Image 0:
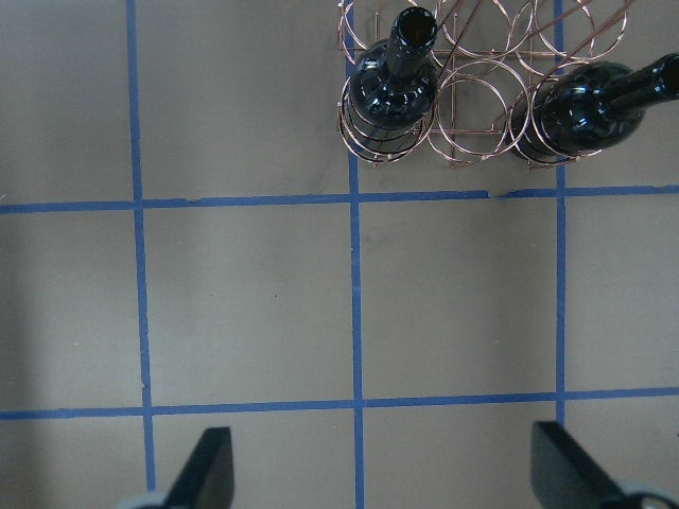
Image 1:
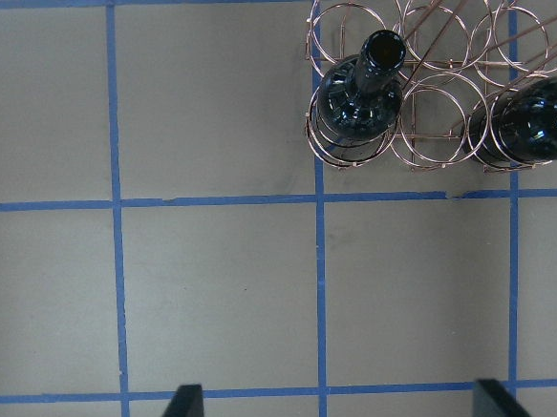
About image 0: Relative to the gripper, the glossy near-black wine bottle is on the right.
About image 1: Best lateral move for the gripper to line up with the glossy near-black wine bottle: right.
